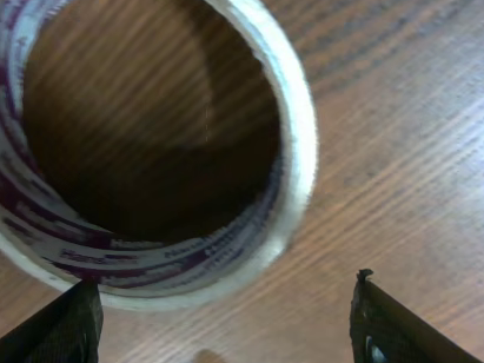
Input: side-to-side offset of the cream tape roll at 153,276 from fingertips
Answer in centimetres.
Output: left by 2.0
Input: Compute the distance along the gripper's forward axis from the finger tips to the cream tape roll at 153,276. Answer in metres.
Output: 0.011
